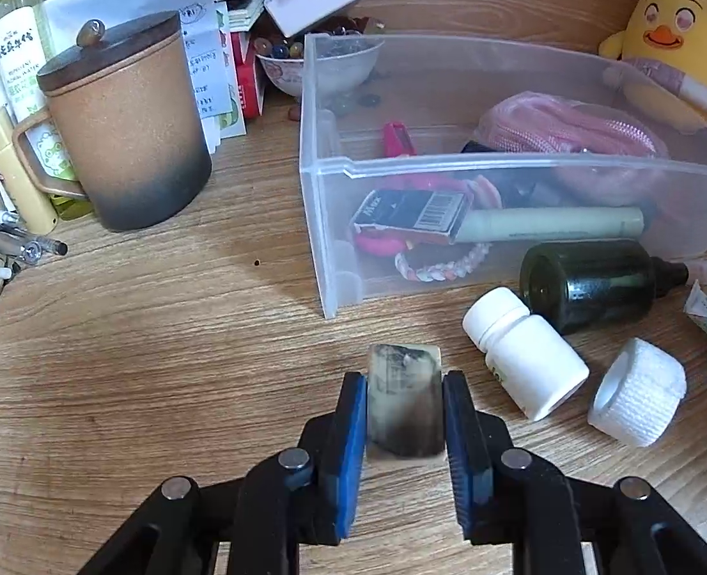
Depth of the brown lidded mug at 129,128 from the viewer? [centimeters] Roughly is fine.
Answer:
Its depth is about 17 centimeters.
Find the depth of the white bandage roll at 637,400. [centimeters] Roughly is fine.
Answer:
I'd say 10 centimeters.
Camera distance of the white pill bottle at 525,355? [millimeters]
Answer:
It's about 132 millimeters away.
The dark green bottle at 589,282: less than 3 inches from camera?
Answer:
No
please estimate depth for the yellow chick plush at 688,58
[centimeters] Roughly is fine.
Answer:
It's about 22 centimeters away.
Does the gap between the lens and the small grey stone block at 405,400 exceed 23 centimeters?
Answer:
No
